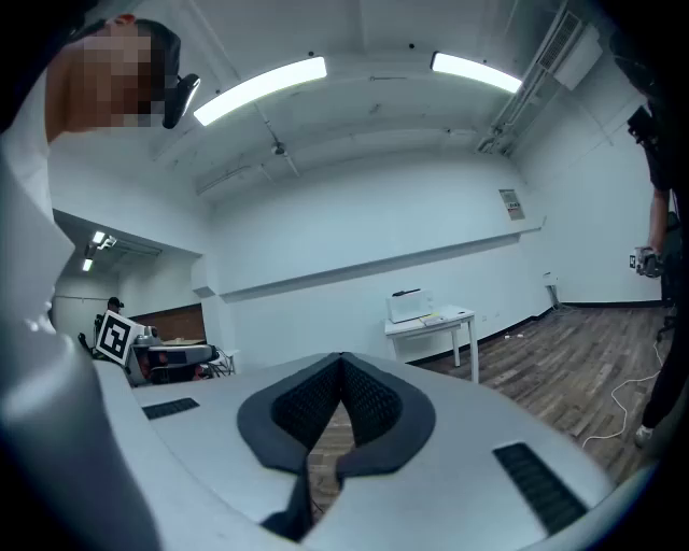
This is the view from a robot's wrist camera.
What's the depth of the spot at [340, 219] in this frame?
Answer: I'd estimate 211 centimetres.
Distance of the spot at [338, 242] from the lens?
Answer: Its depth is about 207 centimetres.
In this picture, how far from the camera is the spot at [281, 361]?
Answer: 212 centimetres from the camera.
